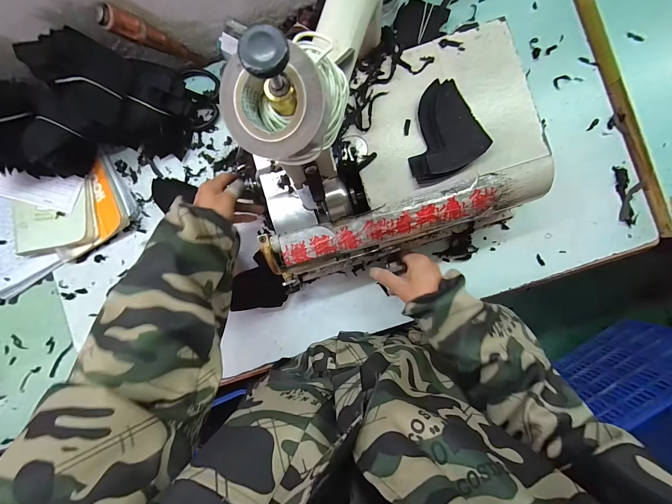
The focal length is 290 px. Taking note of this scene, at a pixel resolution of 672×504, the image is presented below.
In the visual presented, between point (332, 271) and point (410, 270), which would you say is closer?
point (410, 270)

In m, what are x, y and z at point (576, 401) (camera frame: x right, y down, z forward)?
(0.256, 0.159, 0.313)

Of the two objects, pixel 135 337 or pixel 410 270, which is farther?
pixel 410 270

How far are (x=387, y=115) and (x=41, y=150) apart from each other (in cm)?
49.2

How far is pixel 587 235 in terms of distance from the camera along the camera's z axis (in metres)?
0.484

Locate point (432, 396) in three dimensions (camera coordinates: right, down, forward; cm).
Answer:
(8.5, 12.8, 25.9)

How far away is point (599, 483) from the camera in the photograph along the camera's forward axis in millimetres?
221

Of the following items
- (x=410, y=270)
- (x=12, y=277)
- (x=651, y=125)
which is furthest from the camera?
(x=12, y=277)

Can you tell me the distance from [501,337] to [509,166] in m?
0.202

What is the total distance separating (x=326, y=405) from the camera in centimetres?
27.6

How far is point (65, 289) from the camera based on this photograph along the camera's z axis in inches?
20.75

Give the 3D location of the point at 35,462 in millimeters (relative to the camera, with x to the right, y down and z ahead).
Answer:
(-198, 139, 193)

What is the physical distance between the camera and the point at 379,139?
1.169 ft

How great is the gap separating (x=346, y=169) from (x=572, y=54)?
0.463 m

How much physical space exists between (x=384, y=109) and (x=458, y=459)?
0.348 meters

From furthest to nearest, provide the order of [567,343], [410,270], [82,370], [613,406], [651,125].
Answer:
[567,343] > [613,406] > [651,125] > [410,270] > [82,370]

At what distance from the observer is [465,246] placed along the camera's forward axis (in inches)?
19.34

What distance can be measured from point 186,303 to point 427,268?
30.1 cm

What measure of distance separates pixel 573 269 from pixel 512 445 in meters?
0.365

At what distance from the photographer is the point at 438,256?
1.627 ft

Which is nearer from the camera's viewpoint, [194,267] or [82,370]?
[82,370]

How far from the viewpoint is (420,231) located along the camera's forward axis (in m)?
0.371

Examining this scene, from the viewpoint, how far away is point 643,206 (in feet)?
1.562
